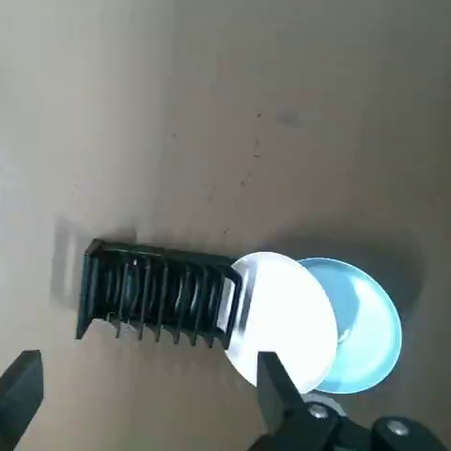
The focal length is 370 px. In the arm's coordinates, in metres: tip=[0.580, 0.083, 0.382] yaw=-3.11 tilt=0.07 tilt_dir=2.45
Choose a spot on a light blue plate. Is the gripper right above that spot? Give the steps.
Light blue plate: at (370, 334)
Where the gripper would land: (153, 222)
Error right in the picture: about 0.289 m
Error up in the picture: about -0.144 m
Picture right, in the arm's axes = (cos(yaw), sin(yaw)) = (cos(-3.11), sin(-3.11)) = (-1.000, -0.032)
Picture up, in the arm's axes = (-sin(yaw), cos(yaw)) = (0.032, -1.000)
Move = error right * picture right + error up * picture up = 0.289 * (-1.000, -0.032) + (-0.144) * (0.032, -1.000) = (-0.294, 0.135) m
New position = tip + move = (0.580, 0.083) + (-0.294, 0.135) = (0.286, 0.218) m
Length of the move = sqrt((-0.294)^2 + 0.135^2) = 0.324 m
Lined up (within 0.02 m)? 0.324 >= 0.02, so no
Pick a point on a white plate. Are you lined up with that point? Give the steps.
White plate: at (287, 318)
Where the gripper would land: (153, 222)
Error right in the picture: about 0.172 m
Error up in the picture: about -0.118 m
Picture right, in the arm's axes = (cos(yaw), sin(yaw)) = (cos(-3.11), sin(-3.11)) = (-1.000, -0.032)
Picture up, in the arm's axes = (-sin(yaw), cos(yaw)) = (0.032, -1.000)
Move = error right * picture right + error up * picture up = 0.172 * (-1.000, -0.032) + (-0.118) * (0.032, -1.000) = (-0.176, 0.112) m
New position = tip + move = (0.580, 0.083) + (-0.176, 0.112) = (0.404, 0.195) m
Length of the move = sqrt((-0.176)^2 + 0.112^2) = 0.209 m
Lined up (within 0.02 m)? 0.209 >= 0.02, so no
